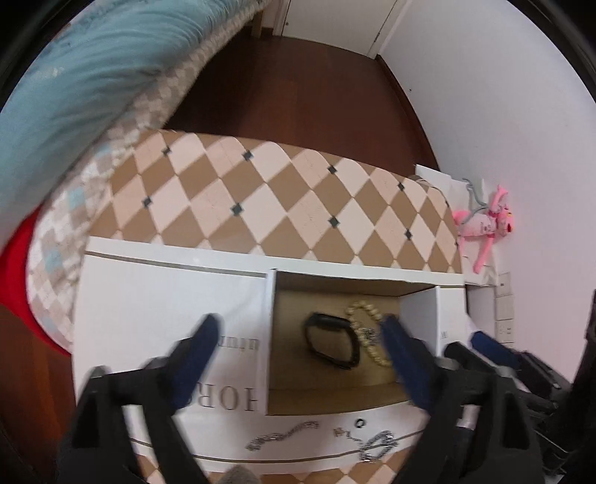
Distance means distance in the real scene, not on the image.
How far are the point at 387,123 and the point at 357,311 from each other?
1.263 m

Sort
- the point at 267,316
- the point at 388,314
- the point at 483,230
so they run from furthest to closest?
the point at 483,230 > the point at 388,314 > the point at 267,316

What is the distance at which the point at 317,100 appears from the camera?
40.33 inches

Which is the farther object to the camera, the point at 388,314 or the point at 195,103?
the point at 195,103

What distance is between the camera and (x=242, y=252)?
248 millimetres

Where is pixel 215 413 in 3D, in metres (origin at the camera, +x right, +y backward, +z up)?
(-0.090, -0.187, -0.171)

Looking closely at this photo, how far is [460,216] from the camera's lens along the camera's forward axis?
681 mm

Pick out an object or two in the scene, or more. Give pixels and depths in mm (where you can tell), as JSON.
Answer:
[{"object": "small black ring", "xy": [360, 423]}, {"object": "pearl bracelet", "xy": [367, 335]}, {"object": "white box", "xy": [175, 298], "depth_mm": 216}, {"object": "black band", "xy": [332, 341]}, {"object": "chunkier silver chain bracelet", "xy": [376, 449]}]

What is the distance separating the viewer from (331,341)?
23.9 cm

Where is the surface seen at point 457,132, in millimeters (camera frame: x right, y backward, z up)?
(765, -800, 584)

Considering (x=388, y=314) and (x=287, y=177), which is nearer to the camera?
(x=388, y=314)

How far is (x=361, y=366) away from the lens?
0.780 feet

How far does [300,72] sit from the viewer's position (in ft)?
3.588

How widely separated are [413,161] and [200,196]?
116.6 centimetres

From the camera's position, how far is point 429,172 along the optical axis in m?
0.724

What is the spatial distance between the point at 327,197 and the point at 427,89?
1.338 metres

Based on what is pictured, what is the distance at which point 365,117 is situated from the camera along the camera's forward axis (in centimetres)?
107.1

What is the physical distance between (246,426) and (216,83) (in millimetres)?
1367
